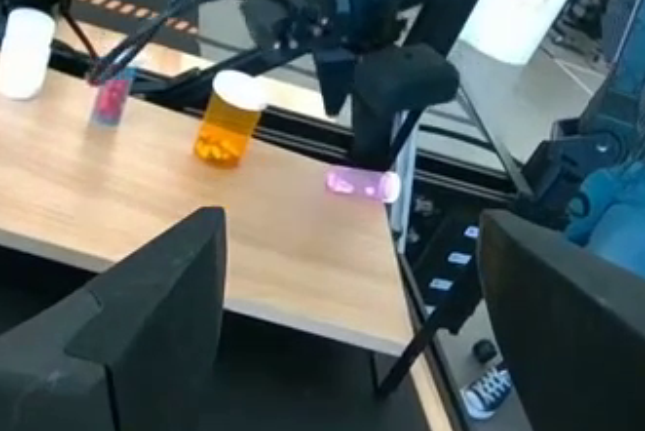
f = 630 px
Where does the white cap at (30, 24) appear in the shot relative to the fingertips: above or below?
Above.

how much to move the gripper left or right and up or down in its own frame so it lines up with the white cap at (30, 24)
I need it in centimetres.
Left by 20.4cm; down by 3.1cm.

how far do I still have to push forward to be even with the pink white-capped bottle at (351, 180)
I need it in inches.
Approx. 15.4in.

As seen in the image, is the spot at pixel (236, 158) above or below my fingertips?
Above.

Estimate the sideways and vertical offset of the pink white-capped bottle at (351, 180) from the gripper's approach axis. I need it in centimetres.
Right by 3.4cm; down by 17.2cm.

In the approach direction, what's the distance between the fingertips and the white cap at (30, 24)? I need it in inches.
Approx. 13.9in.

